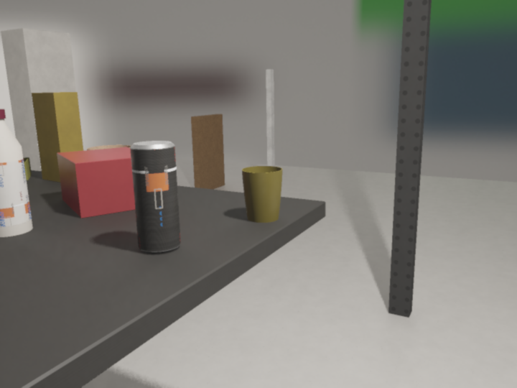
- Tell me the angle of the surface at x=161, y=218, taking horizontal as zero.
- ~90 deg
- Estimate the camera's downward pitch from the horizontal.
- ~13 deg
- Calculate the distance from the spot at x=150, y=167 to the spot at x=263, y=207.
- ~20 cm
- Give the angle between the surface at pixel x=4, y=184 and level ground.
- ~90 deg
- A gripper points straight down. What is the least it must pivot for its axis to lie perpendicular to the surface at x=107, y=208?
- ~90 deg
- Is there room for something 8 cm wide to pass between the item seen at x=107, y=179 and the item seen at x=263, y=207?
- Yes
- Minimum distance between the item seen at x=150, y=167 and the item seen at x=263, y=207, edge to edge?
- ~13 cm
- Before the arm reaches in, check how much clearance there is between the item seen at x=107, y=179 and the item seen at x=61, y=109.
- ~17 cm
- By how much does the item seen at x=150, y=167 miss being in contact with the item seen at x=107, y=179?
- ~18 cm
